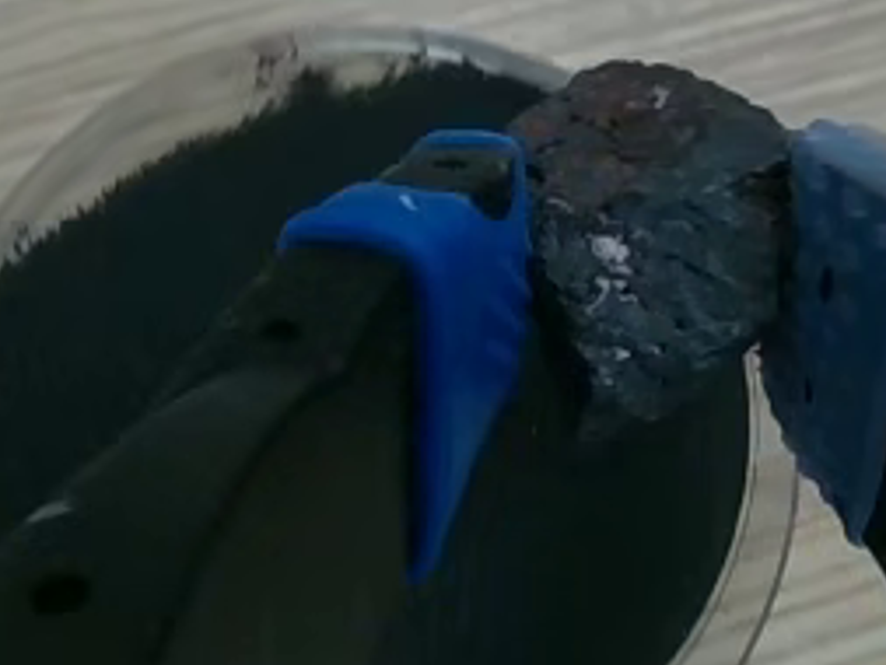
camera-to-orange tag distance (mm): Orange tag not visible.
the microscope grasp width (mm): Not in view.
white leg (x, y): Not in the image.
